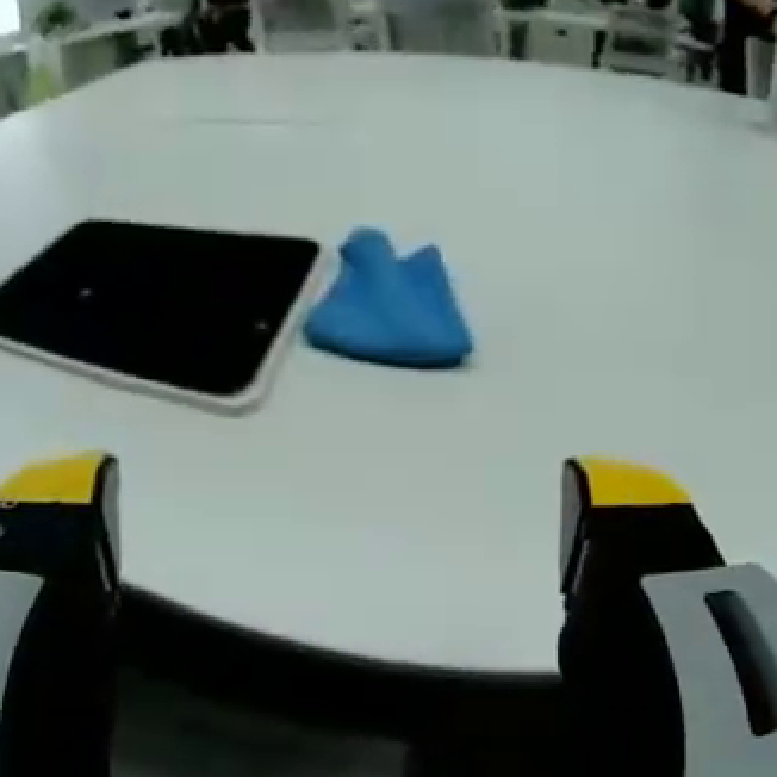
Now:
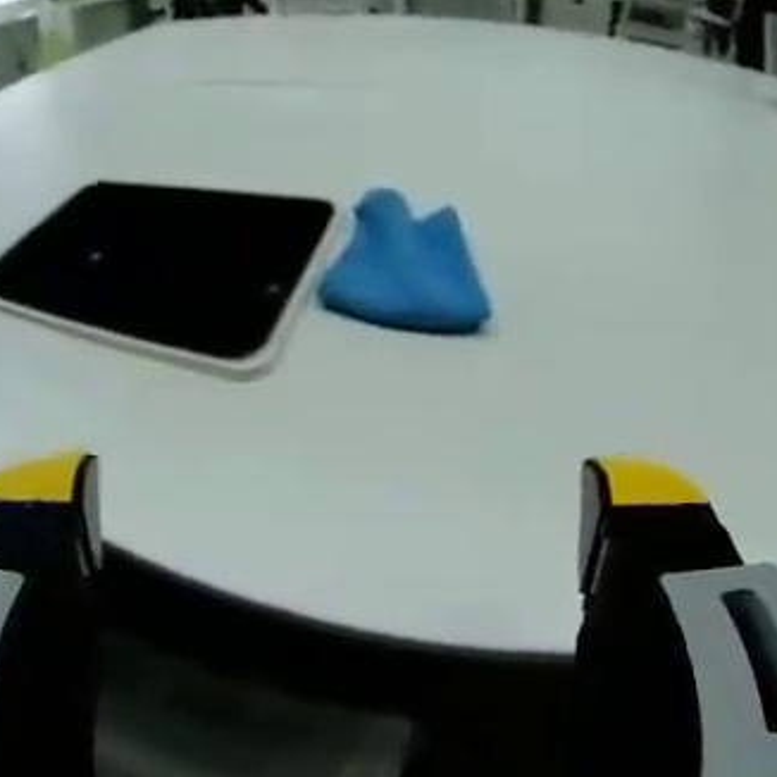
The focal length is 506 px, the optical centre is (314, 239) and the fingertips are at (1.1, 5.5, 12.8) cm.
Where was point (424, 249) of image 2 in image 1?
[408, 287]
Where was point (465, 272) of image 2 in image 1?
[448, 309]
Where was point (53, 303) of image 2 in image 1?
[45, 339]
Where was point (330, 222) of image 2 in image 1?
[315, 261]
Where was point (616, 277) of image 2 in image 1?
[597, 306]
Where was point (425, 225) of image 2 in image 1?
[409, 263]
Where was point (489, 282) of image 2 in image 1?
[471, 317]
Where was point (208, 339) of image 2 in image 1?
[198, 376]
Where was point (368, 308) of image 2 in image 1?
[353, 345]
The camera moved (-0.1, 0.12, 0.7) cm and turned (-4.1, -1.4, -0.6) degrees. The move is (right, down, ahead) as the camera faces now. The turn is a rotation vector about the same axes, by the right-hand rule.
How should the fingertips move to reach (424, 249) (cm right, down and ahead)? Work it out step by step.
Same point in image 1: (408, 287)
Lens distortion: small
Without the rotation = (408, 287) rotated by (4.1, 1.4, 0.6) degrees = (420, 252)
Parallax in x = 420 - 424 = -4 px, too small to triangulate
Depth by eye ~ 28.2 cm
Right of the camera = (x - centre x) * depth / focal length = (424 - 314) * 28.2 / 506 = 6.1 cm
Down from the camera = (y - centre y) * depth / focal length = (249 - 239) * 28.2 / 506 = 0.6 cm
Offset = (right, down, depth) - fingertips = (6.1, 0.6, 28.2) - (1.1, 5.5, 12.8) = (5.0, -4.9, 15.4) cm
Between the fingers? no
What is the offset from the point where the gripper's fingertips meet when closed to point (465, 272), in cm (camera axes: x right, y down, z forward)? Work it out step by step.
Same point in image 1: (448, 309)
Lens distortion: small
Without the rotation = (448, 309) rotated by (4.1, 1.4, 0.6) degrees = (460, 274)
Parallax in x = 460 - 465 = -5 px, too small to triangulate
Depth by eye ~ 26.3 cm
Right of the camera ~ 8.2 cm
Down from the camera ~ 1.8 cm
Offset = (right, down, depth) - fingertips = (8.2, 1.8, 26.3) - (1.1, 5.5, 12.8) = (7.1, -3.7, 13.5) cm
Between the fingers? no
